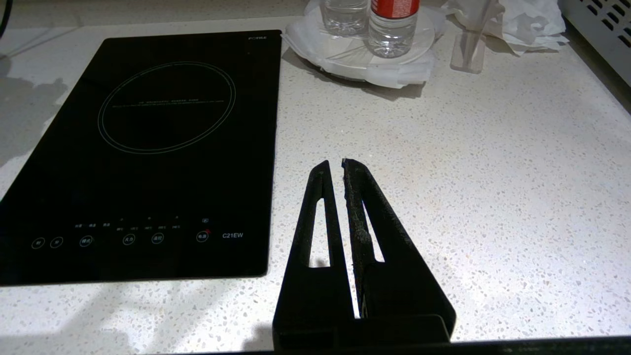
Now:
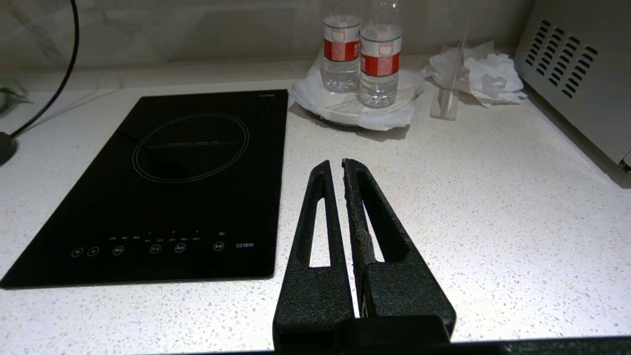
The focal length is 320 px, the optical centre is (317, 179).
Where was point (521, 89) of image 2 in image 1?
[563, 33]
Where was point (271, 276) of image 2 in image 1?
[264, 273]
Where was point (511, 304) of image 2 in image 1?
[539, 311]
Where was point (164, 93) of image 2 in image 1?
[133, 34]
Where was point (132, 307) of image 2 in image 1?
[106, 311]
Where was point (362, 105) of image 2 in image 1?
[370, 54]
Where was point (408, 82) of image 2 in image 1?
[427, 24]
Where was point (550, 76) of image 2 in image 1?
[605, 16]
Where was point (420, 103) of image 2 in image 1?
[440, 50]
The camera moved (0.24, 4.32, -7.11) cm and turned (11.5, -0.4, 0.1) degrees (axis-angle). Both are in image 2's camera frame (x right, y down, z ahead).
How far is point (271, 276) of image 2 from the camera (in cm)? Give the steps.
Same point in image 1: (264, 273)
Lens distortion: small
With the camera's turn undone = (264, 273) rotated by (-11.5, 0.4, -0.1) degrees = (262, 348)
Shift in y = 348 − 276 = 72 px
Pixels from centre = 348 − 179 = 169 px
Depth = (focal length × move down − pixels from centre × move ahead) ÷ shift = (320 × 4.32 − 169 × (-7.11)) ÷ 72 = (1382.4 − (-1201.59)) ÷ 72 = 2583.99 ÷ 72 = 35.9 cm
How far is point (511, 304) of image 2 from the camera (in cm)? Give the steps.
Same point in image 1: (539, 311)
Lens distortion: small
With the camera's turn undone = (539, 311) rotated by (-11.5, 0.4, -0.1) degrees = (568, 395)
Shift in y = 395 − 304 = 91 px
Pixels from centre = 395 − 179 = 216 px
Depth = (focal length × move down − pixels from centre × move ahead) ÷ shift = (320 × 4.32 − 216 × (-7.11)) ÷ 91 = (1382.4 − (-1535.76)) ÷ 91 = 2918.16 ÷ 91 = 32.1 cm
